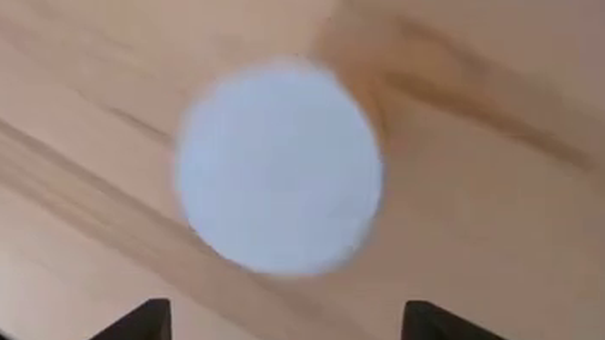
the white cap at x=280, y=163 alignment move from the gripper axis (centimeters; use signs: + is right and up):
[-0.3, 2.7]
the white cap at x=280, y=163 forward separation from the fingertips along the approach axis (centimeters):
1.7
